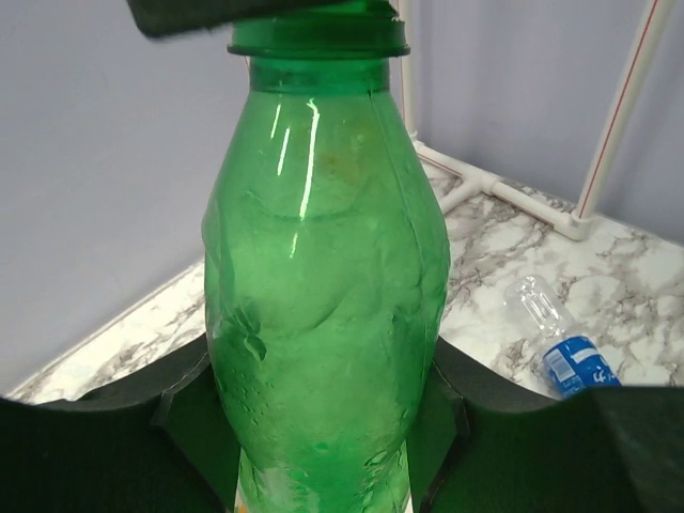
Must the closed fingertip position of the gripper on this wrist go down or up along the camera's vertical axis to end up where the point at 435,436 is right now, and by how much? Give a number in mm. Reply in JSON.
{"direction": "down", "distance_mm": 17}

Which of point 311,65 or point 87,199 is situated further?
point 87,199

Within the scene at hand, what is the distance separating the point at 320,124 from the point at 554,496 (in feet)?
0.20

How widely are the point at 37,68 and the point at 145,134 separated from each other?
0.468ft

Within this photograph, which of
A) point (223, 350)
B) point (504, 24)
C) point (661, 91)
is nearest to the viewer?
point (223, 350)

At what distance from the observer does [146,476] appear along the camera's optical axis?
2.51 inches

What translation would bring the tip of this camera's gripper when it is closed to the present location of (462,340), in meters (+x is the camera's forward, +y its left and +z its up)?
(0.430, -0.168, -0.090)

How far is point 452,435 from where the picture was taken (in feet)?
0.24

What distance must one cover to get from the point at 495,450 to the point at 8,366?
764mm

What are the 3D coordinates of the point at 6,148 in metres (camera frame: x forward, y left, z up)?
(0.491, 0.401, 0.135)

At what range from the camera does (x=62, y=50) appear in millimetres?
487

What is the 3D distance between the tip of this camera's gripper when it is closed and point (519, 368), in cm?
47.2

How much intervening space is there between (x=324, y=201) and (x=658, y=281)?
27.75 inches

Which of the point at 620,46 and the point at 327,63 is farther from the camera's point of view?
the point at 620,46

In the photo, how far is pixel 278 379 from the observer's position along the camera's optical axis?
0.269 ft

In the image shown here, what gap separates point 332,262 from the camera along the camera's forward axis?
0.239 feet

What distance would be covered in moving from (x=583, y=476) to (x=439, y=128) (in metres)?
0.94

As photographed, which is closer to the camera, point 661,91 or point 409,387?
point 409,387

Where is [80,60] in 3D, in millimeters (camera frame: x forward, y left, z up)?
(503, 322, 245)

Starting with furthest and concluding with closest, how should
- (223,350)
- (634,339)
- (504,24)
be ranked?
1. (504,24)
2. (634,339)
3. (223,350)

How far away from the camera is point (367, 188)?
0.07 m

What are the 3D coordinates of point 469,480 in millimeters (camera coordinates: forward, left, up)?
(65, -19, -34)

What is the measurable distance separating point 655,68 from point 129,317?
871mm

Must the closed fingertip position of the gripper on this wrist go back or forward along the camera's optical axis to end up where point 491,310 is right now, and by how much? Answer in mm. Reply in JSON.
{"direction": "forward", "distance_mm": 457}

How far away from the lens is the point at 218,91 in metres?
0.65

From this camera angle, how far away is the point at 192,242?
0.74m

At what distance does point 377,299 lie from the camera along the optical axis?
7.7 cm
